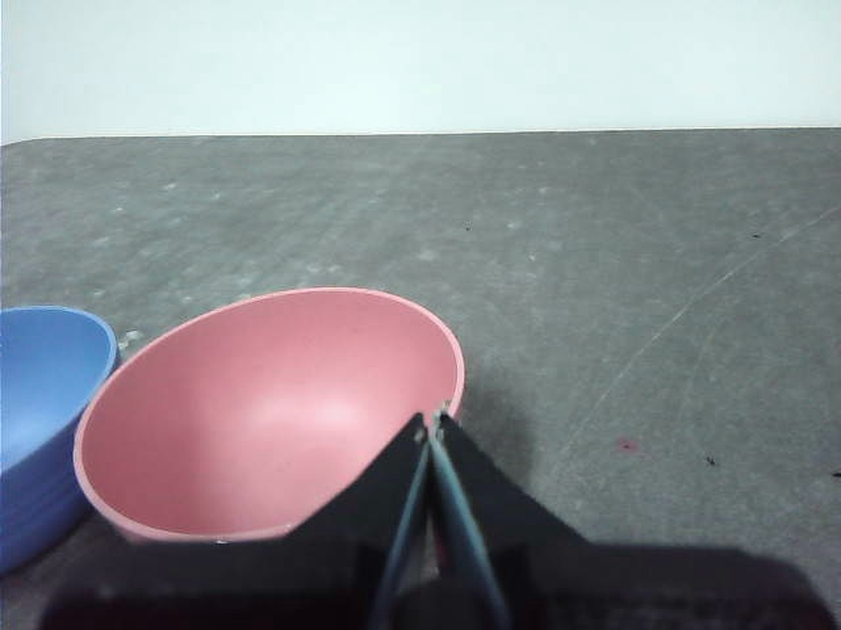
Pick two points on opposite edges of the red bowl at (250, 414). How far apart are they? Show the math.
Real size: about 14.2 cm
Edge pixels: (107, 517), (410, 302)
Size in pixels = sqrt((410 - 107)^2 + (517 - 302)^2) = 372 px
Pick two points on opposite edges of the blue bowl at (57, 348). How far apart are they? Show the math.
Real size: about 11.3 cm
Edge pixels: (59, 307), (59, 537)
Size in pixels = 537 - 307 = 230 px
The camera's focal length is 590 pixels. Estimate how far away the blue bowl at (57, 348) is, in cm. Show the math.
Distance from the camera = focal length * real size / size in pixels = 590 * 11.3 / 230 = 29.0 cm
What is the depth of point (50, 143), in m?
0.892
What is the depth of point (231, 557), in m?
0.056
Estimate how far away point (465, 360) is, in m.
0.359
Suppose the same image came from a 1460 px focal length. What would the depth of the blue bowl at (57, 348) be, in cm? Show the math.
Distance from the camera = focal length * real size / size in pixels = 1460 * 11.3 / 230 = 71.7 cm
